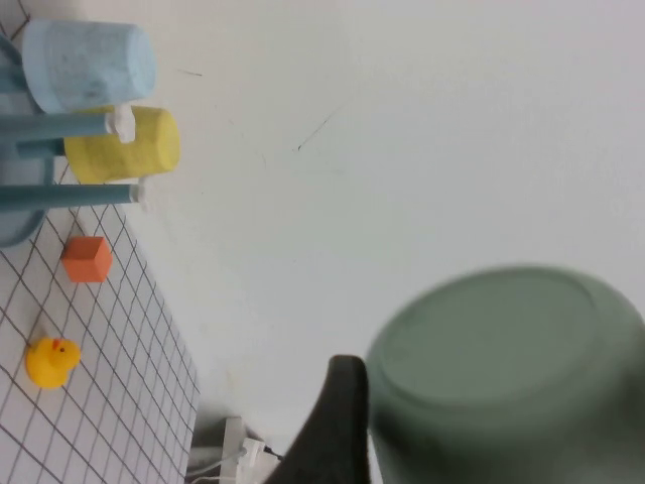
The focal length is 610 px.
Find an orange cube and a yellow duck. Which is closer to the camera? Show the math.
Orange cube: pixel (87, 258), depth ≈ 63.6 cm
Yellow duck: pixel (50, 361), depth ≈ 56.5 cm
Compare the depths: 56.5 < 63.6
Closer: yellow duck
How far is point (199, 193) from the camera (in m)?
0.793
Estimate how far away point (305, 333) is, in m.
0.958
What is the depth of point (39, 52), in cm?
52.1
